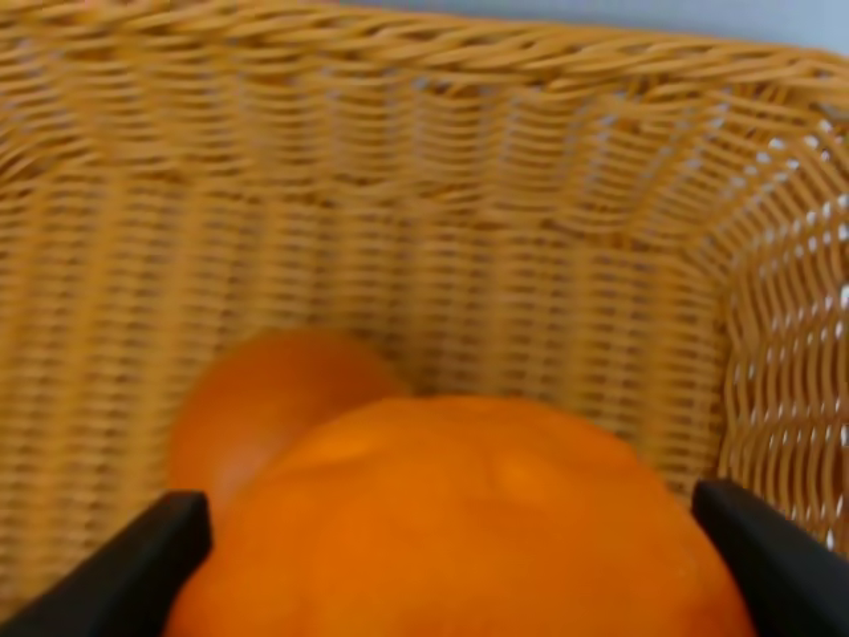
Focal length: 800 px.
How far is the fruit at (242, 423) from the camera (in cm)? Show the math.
Actual span ≈ 6.0 cm
Edge pixels: (167, 476), (359, 342)
Span in pixels = √((359 - 167)² + (476 - 342)²) = 234 px
Distance from the camera = focal length × actual span / span in pixels = 800 × 6.0 / 234 = 20.5 cm
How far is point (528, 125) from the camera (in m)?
0.23
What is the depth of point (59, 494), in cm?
24.6
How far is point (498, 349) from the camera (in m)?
0.26
